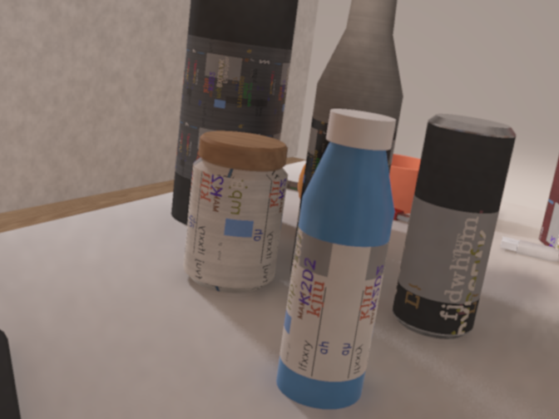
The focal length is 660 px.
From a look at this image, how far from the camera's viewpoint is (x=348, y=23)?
43.5 cm

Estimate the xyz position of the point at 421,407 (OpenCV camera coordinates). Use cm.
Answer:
(7.0, 9.9, 32.4)

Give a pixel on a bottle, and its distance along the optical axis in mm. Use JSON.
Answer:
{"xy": [338, 264], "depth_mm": 293}

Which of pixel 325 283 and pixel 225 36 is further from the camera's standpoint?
pixel 225 36

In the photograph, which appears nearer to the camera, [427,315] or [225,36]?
[427,315]

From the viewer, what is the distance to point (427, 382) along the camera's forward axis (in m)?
0.350

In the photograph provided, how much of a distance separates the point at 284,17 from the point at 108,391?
332 millimetres

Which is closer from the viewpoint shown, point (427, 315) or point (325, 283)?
point (325, 283)

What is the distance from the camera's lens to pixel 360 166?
28.8cm

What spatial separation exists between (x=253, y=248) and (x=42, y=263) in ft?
0.461

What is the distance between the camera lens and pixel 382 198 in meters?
0.292

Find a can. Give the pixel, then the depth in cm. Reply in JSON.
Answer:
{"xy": [452, 224], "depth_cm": 38.2}

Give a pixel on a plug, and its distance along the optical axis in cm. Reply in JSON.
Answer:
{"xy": [531, 249], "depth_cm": 59.8}

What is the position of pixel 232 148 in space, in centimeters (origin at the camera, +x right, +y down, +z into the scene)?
(-2.9, -3.7, 40.6)

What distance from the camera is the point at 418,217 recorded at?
1.300 ft

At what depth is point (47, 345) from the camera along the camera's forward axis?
0.340 meters

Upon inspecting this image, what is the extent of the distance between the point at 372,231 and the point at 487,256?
0.137 meters

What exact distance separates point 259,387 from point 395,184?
1.338ft

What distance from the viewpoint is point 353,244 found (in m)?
0.291

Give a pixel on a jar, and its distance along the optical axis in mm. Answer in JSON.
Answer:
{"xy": [235, 211], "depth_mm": 413}

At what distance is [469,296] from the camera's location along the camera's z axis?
397mm
